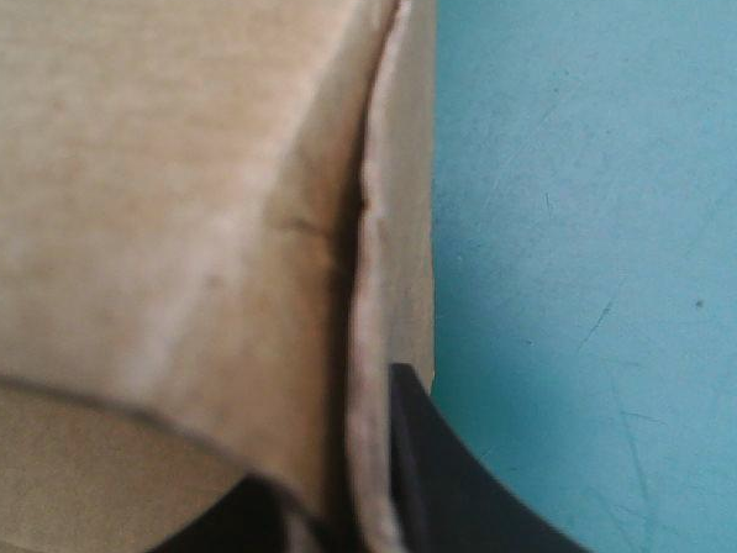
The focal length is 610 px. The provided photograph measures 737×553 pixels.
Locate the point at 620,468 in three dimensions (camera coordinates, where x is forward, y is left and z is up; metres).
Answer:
(0.267, -0.107, -0.081)

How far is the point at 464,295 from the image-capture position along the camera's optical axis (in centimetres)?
28.6

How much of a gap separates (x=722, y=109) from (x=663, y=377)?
121mm

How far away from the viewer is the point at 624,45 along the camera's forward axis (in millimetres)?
282

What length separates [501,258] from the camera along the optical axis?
11.20 inches

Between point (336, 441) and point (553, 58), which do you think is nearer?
point (336, 441)

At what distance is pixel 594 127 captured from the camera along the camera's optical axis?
281 mm

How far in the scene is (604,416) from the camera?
10.63 inches

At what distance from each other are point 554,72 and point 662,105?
0.05 metres

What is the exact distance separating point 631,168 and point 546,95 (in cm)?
5.1

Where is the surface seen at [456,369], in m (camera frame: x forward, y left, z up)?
(0.285, -0.041, -0.043)

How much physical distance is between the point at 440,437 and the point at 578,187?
0.712 ft

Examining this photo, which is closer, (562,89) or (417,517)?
(417,517)

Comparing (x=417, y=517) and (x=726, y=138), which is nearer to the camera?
(x=417, y=517)

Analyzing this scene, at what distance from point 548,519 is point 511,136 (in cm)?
17.2

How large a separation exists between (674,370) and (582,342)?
0.04 metres

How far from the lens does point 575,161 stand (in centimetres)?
28.2

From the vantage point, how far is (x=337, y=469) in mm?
86

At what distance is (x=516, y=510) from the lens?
0.244 ft

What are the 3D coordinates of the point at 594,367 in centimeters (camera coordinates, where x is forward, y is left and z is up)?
(27.3, -9.9, -4.0)

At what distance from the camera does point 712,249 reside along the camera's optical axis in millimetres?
266
